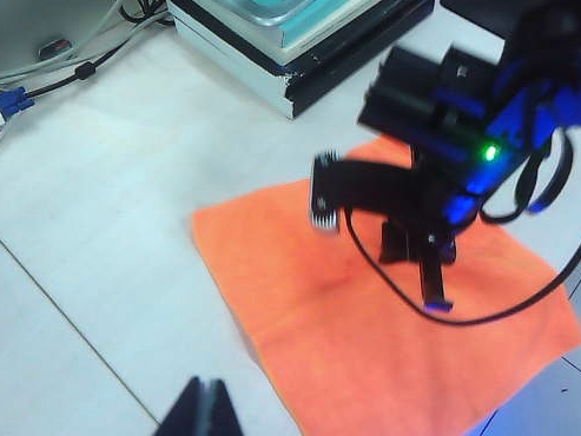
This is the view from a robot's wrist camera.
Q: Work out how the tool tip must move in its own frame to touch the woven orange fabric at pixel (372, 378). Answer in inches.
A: right by 4.1, down by 11.8, forward by 10.1
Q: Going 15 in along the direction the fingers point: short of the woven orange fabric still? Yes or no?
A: no
